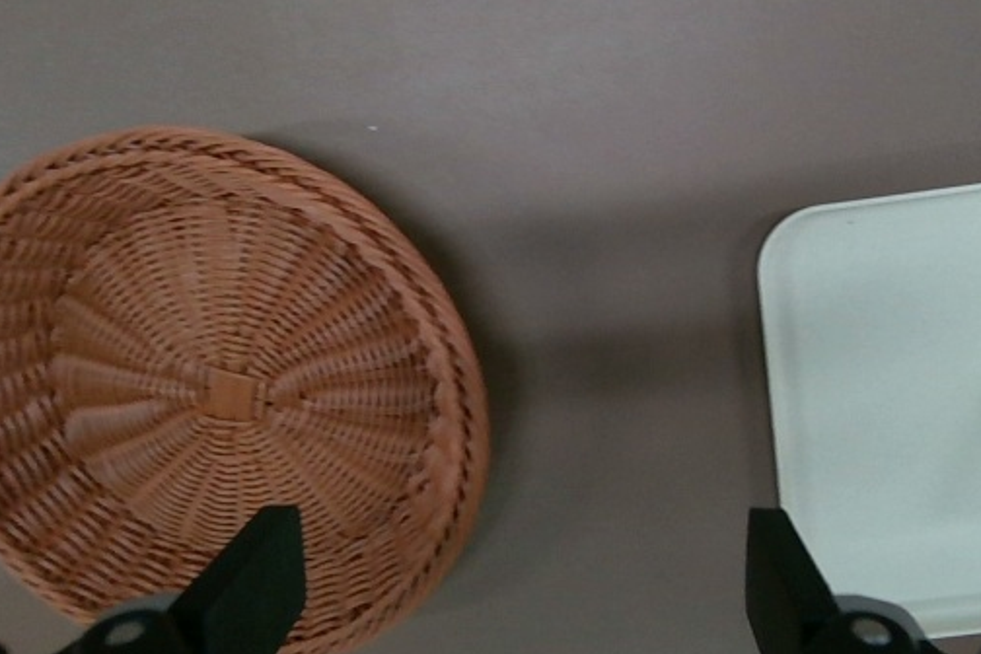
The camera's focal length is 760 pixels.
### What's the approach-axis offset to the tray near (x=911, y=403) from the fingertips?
24.7 centimetres

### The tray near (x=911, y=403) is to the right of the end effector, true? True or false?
true

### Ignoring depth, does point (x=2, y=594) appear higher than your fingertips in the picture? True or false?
false

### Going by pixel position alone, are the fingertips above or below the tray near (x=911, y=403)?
below

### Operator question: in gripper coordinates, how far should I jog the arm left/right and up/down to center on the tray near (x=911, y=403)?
19.4 centimetres right / 6.1 centimetres down

